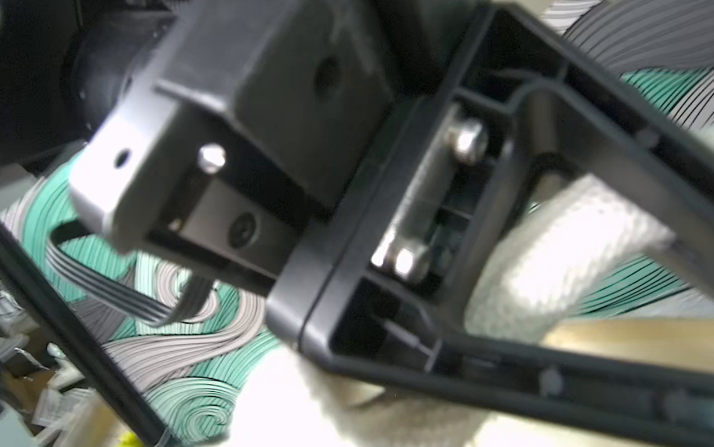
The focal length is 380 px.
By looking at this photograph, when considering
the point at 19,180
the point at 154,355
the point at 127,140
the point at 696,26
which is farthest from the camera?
the point at 154,355

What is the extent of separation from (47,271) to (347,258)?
68.7cm

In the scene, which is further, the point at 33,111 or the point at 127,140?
the point at 33,111

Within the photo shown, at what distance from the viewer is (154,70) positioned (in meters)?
0.053

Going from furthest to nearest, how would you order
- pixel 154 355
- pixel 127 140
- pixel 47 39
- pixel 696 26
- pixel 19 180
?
pixel 154 355
pixel 696 26
pixel 19 180
pixel 47 39
pixel 127 140

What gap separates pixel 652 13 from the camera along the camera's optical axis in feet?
1.417

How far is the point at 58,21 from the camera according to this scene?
11.3 centimetres

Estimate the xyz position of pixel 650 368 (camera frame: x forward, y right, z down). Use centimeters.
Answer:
(5.5, 4.1, 1.9)

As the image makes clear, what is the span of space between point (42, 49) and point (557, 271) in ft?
0.484

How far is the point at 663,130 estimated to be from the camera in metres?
0.057

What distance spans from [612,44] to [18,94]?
0.551 m

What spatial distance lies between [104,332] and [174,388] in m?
0.143

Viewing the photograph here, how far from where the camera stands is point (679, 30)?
0.438 m

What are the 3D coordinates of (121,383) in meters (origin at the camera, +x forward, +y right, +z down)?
(0.636, -0.388, 0.244)

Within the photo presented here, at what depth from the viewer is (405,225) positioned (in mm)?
61

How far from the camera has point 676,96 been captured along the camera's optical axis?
0.467m

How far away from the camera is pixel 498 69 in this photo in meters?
0.068

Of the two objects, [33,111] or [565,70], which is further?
[33,111]

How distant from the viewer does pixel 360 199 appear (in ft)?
0.208

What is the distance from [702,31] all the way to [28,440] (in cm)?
74.2

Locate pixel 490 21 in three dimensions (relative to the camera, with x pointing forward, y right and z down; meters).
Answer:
(0.064, 0.023, -0.033)

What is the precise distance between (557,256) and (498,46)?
0.036 metres

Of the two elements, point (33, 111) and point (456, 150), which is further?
point (33, 111)
